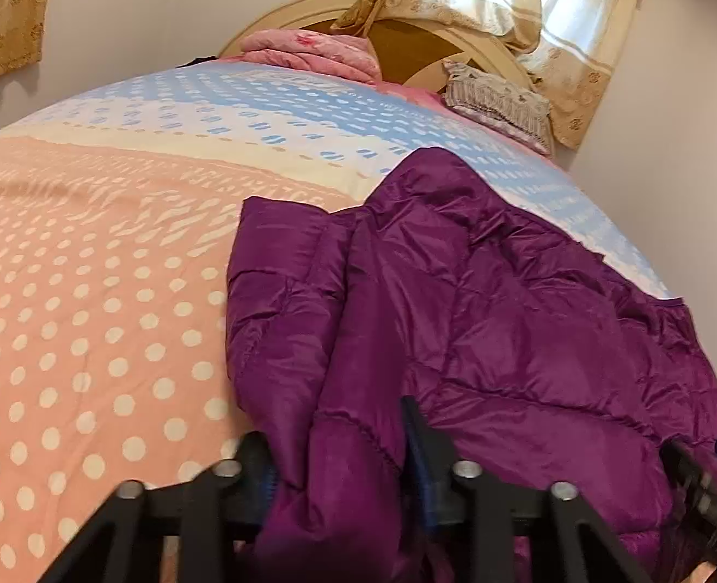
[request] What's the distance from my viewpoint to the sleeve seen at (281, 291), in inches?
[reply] approx. 5 inches
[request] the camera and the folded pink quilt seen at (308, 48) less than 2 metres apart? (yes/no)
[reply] yes
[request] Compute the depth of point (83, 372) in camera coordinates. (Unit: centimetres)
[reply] approx. 10 centimetres
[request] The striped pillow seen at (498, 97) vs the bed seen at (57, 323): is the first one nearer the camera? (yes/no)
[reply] no
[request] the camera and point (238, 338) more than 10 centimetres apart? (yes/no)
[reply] yes
